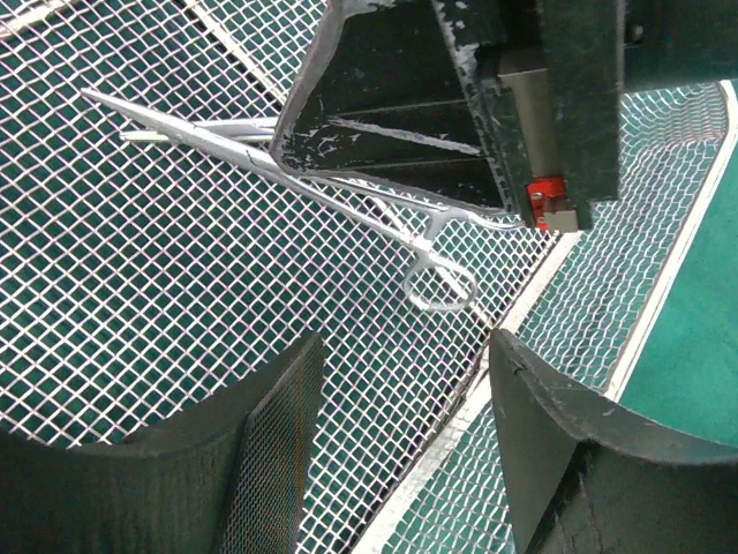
To bring the tool in line with the scissors seen at (195, 135), nudge it left.
The approach depth from the fingertips to the scissors seen at (195, 135) is about 7.3 centimetres.
